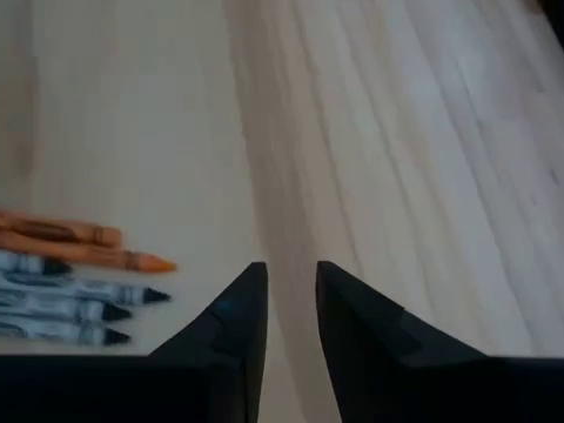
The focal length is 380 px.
Work out how far the surface at (291, 329) is from the camera's viewpoint. (Unit: centimetres)
19.2
Please identify which of the surface at (324, 335) and the surface at (35, 193) is nearest the camera.
surface at (324, 335)
How much larger is the depth of the surface at (317, 42) than that of the surface at (205, 146) (centimetres)?
5.0
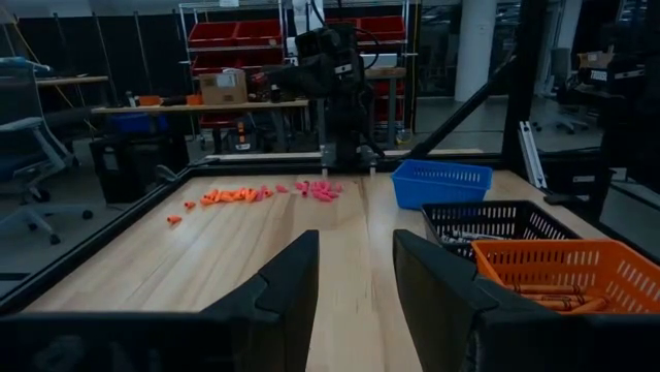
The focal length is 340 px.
Work out how far the surface at (429, 38) is from the camera's viewpoint. (Unit: centimetres)
489.5
Please identify which of the surface at (352, 357) and the surface at (352, 172) is nearest the camera.
surface at (352, 357)
How much larger is the depth of the surface at (173, 81) than that of the surface at (117, 117) (centimetres)?
103.4
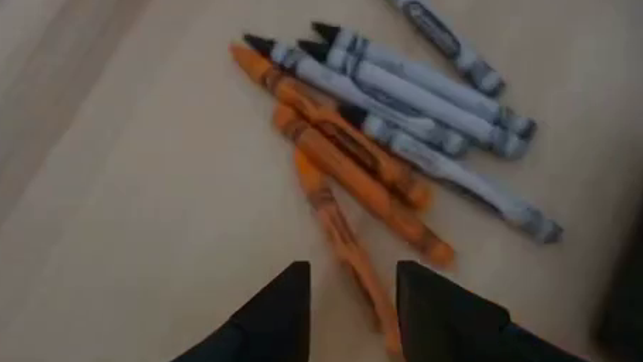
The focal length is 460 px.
Work out how far the surface at (609, 294) is from the camera's viewpoint. (Unit: centimetres)
16.0
Please identify which of the surface at (452, 334) and the surface at (505, 209) is nearest the camera.
surface at (452, 334)
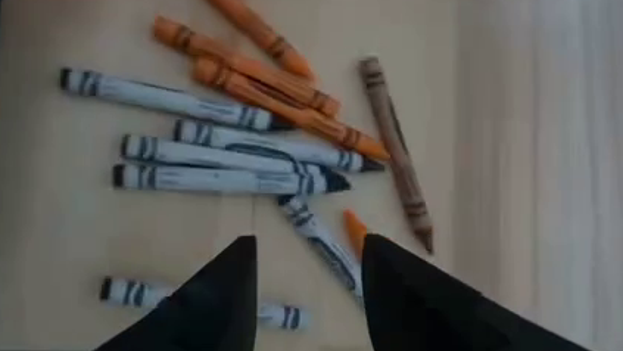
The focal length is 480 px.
Work out how far the surface at (176, 179) is from the camera's viewpoint. (Unit: centimetres)
17.5
Please identify which of the surface at (563, 30) and the surface at (330, 118) is nearest the camera.
surface at (330, 118)
